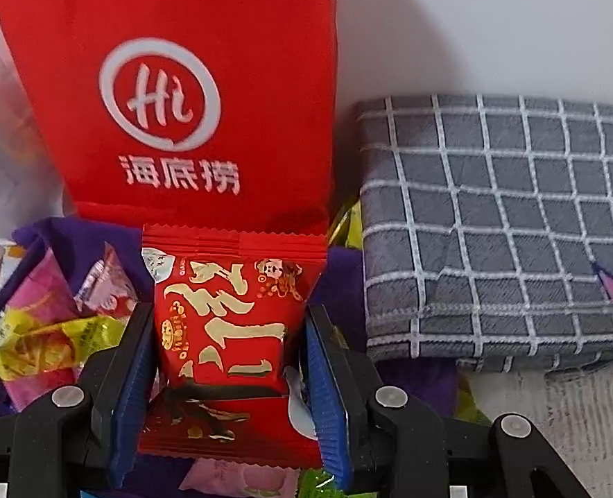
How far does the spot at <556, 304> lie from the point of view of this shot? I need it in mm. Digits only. 269
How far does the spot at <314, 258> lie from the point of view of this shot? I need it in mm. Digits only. 125
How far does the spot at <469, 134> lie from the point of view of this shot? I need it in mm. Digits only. 344
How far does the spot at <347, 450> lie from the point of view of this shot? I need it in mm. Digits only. 76
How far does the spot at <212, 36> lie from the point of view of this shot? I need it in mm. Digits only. 219
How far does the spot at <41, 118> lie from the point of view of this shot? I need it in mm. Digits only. 268
